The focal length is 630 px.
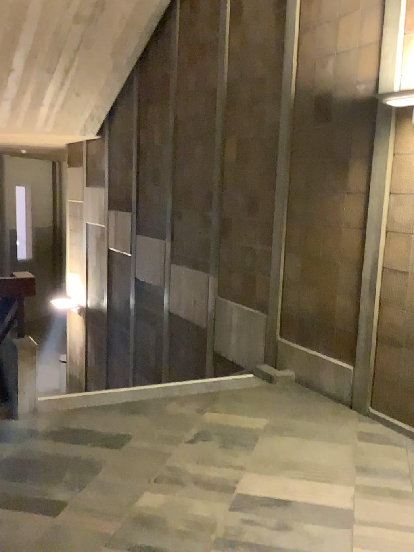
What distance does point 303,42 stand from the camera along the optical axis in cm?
497

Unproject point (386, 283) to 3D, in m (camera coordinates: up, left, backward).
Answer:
(-0.05, -1.23, -4.32)

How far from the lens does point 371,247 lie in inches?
173

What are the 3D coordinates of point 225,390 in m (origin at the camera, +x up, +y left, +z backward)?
(-0.89, -0.15, -4.91)

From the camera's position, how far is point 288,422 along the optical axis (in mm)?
4251

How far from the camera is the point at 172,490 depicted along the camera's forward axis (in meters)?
3.22

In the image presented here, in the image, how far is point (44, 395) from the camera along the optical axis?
466cm

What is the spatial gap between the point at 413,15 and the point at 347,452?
276cm

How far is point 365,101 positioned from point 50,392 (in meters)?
3.11

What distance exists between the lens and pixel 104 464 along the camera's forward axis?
3495 millimetres

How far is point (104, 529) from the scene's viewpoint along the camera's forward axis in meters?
2.83

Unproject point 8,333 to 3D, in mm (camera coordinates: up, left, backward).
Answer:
(-389, 1336, -4282)

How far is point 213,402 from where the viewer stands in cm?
462

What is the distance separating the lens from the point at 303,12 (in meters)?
4.96
